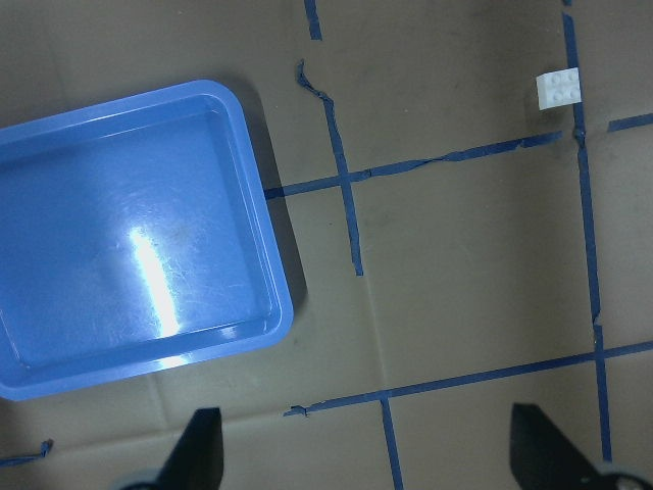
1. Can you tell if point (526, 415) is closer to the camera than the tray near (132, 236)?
yes
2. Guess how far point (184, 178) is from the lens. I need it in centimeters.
47.6
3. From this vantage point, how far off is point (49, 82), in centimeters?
46.0
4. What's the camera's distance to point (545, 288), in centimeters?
49.7
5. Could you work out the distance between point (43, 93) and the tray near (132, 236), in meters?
0.161
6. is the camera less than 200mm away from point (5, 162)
no
